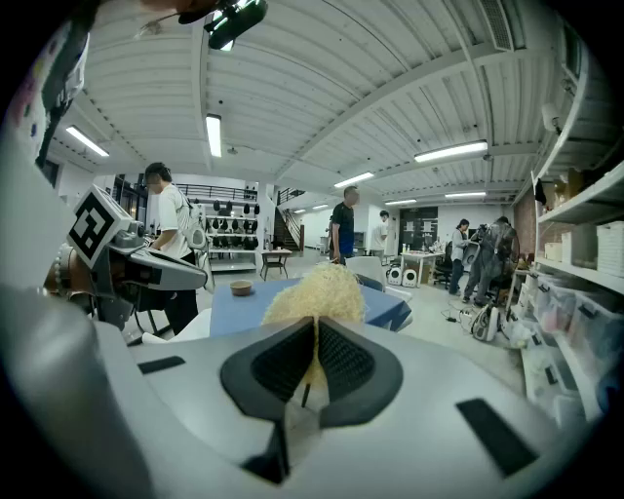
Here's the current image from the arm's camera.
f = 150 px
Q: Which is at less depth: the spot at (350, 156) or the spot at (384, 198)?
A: the spot at (350, 156)
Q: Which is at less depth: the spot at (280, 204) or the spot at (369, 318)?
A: the spot at (369, 318)
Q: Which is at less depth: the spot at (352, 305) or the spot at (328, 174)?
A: the spot at (352, 305)
